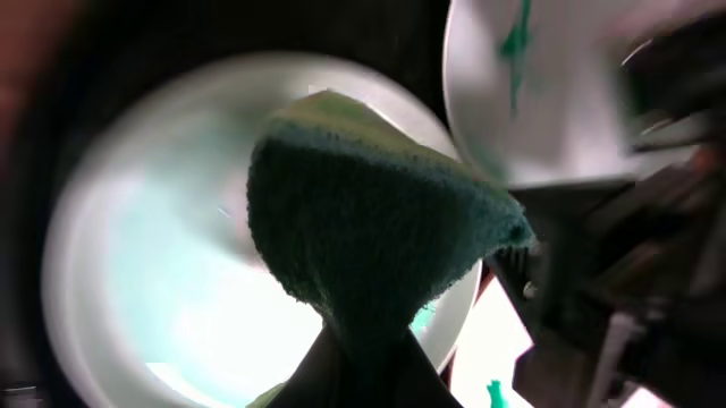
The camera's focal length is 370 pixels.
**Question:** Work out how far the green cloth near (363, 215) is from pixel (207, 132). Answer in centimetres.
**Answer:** Around 10.8 cm.

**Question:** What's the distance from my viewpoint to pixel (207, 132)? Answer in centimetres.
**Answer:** That's 15.4 cm.

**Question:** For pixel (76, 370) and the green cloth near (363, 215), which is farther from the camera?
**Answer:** Pixel (76, 370) is the more distant one.

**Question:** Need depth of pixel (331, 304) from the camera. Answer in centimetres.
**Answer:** Pixel (331, 304) sits about 8.0 cm away.

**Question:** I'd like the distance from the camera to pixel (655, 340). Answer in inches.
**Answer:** 4.2 in, roughly.

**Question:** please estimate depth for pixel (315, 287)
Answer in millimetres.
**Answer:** 83 mm, roughly.

